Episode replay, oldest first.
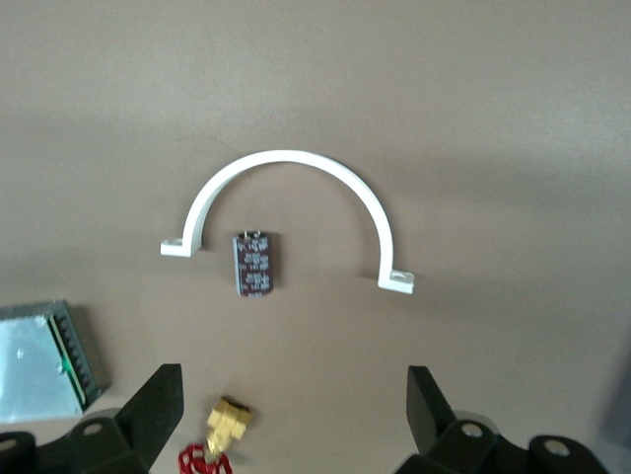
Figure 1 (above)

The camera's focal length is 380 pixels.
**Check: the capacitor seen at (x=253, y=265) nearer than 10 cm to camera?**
nope

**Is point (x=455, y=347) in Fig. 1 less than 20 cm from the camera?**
nope

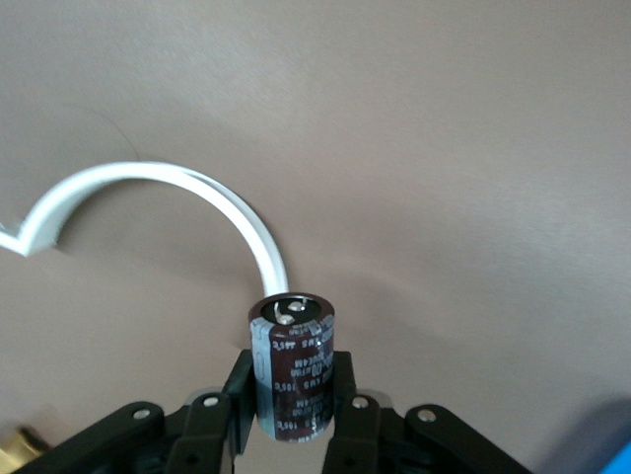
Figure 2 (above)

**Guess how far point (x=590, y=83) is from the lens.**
about 20.7 cm

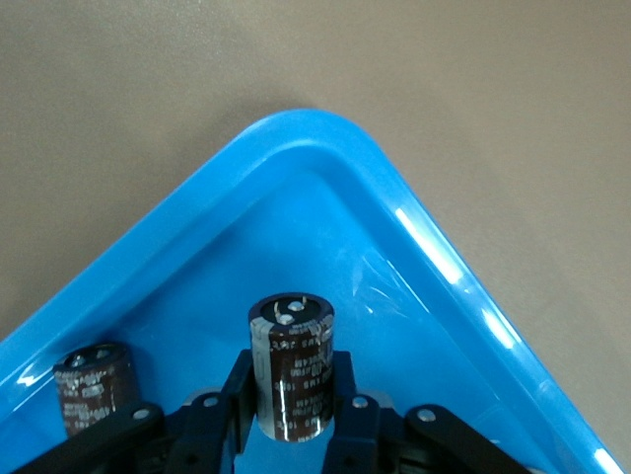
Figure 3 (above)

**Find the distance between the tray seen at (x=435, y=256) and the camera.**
about 15.3 cm

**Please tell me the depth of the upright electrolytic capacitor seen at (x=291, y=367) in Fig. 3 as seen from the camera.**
about 12.6 cm

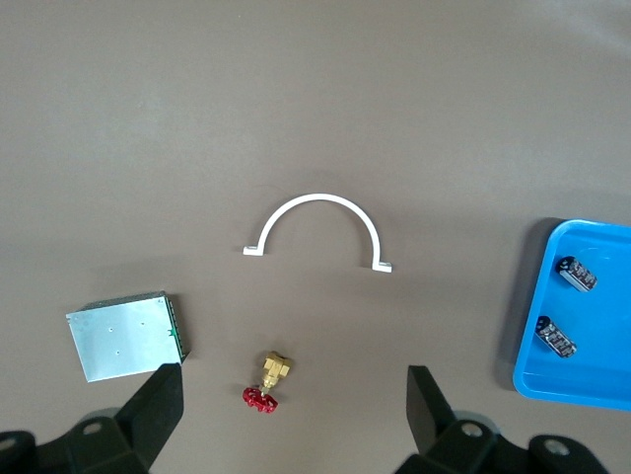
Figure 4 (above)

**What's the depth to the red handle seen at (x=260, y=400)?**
about 52.7 cm

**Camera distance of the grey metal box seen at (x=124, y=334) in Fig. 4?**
about 49.7 cm

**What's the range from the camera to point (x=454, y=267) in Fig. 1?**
about 30.3 cm

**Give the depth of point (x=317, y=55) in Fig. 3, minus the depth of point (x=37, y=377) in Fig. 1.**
-16.3 cm

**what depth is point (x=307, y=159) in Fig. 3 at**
about 15.6 cm

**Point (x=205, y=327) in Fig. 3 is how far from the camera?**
about 18.5 cm

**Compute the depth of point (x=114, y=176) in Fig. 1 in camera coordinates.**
about 31.3 cm

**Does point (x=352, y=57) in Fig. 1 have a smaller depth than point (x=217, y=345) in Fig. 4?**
yep

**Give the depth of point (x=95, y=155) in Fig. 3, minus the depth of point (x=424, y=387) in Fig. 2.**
-8.7 cm

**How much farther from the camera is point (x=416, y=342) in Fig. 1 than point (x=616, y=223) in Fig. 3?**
13.3 cm

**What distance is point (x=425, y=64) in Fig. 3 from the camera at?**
about 17.0 cm

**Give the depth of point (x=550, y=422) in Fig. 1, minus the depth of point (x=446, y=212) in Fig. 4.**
-19.7 cm

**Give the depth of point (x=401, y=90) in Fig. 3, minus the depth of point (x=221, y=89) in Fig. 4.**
-31.6 cm

